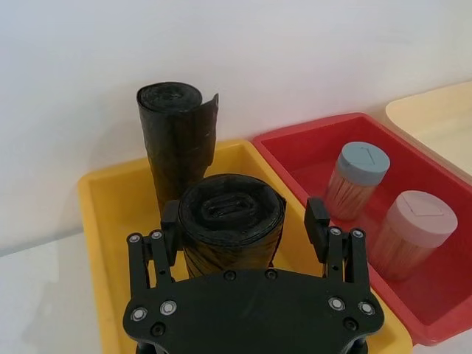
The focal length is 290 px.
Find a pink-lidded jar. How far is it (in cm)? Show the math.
Pixel: (420, 221)
Edge pixels: (387, 213), (429, 255)
Apparent size = sqrt((429 - 387)**2 + (255 - 213)**2) = 59 px
Physical size ~ 5.2 cm
Depth = focal length * physical size / apparent size = 290 * 5.2 / 59 = 25.6 cm
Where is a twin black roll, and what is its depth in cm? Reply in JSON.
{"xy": [179, 125], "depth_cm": 20.2}
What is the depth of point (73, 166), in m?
0.281
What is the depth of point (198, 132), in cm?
21.5
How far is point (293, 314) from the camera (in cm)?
10.2
